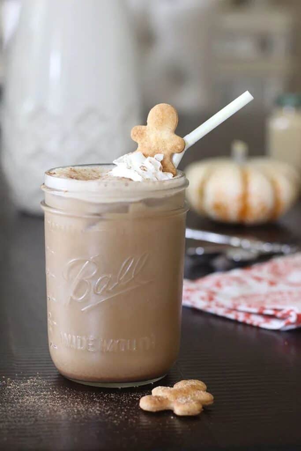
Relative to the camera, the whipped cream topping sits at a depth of 67.0 centimetres.
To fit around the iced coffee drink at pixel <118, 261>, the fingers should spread 8.2 centimetres.
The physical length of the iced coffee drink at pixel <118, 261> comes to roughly 17.2 centimetres.
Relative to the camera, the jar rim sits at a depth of 64.9 centimetres.
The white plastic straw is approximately 0.6 centimetres in width.
